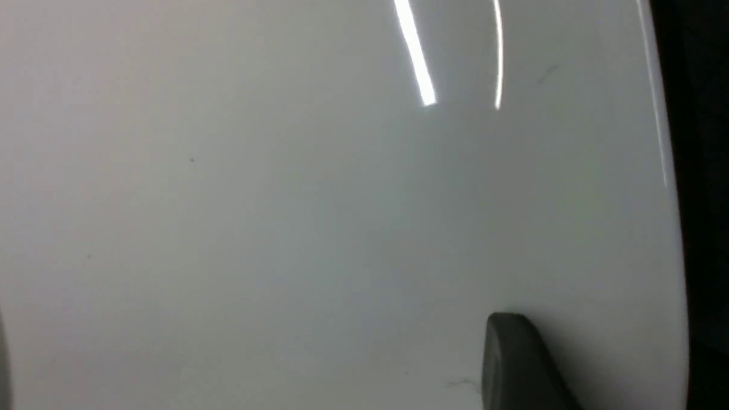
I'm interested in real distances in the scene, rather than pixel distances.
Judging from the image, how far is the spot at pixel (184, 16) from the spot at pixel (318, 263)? 6.8 cm
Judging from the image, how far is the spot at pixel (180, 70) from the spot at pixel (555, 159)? 9.1 cm
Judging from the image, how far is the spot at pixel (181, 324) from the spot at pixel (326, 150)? 6.7 cm
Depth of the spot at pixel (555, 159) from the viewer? 10.9 cm
